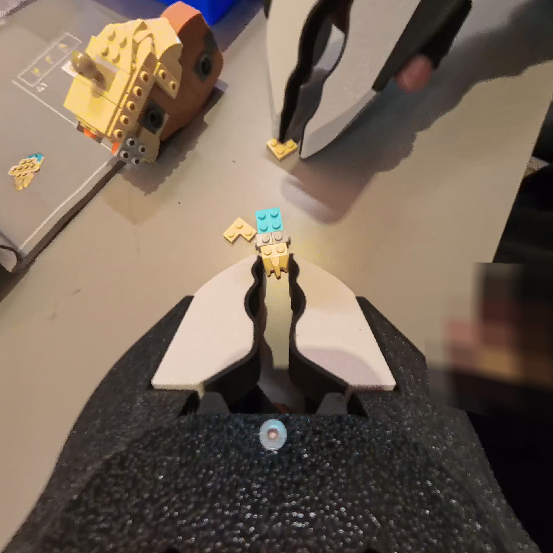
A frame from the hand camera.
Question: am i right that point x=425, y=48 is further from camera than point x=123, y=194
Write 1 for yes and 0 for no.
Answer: 0

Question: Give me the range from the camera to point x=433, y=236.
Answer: around 14.8 cm

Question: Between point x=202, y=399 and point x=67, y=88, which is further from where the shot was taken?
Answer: point x=67, y=88

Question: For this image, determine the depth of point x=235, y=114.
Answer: around 17.4 cm

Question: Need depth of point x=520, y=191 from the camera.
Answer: around 19.6 cm

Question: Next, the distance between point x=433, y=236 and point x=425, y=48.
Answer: around 9.7 cm

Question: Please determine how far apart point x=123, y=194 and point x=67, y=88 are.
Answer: around 10.6 cm

